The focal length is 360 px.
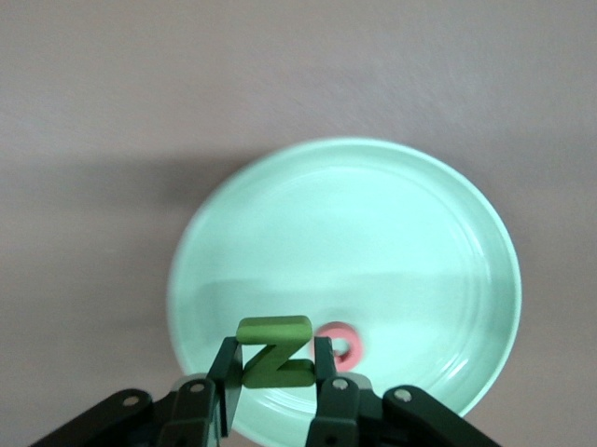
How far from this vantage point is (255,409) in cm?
22.6

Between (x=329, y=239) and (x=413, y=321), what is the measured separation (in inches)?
2.93

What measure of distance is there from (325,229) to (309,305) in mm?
49

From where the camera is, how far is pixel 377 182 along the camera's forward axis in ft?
0.664

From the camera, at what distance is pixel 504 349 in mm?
204

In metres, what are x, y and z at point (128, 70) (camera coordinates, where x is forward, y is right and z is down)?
(0.197, -0.095, -0.085)

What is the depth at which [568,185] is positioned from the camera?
209 mm

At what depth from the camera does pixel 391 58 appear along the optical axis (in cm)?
19.5

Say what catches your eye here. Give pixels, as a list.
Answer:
- red ring (342,342)

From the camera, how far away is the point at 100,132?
0.204 metres

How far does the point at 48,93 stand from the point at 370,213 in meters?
0.194

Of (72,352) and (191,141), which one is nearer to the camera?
(191,141)

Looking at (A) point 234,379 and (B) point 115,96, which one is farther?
(B) point 115,96

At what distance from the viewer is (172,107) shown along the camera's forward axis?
201mm

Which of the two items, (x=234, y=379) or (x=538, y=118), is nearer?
(x=234, y=379)

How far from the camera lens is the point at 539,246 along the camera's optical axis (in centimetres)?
21.7

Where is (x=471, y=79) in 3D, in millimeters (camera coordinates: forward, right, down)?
(197, 94, -80)

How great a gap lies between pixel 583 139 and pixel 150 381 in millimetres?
305
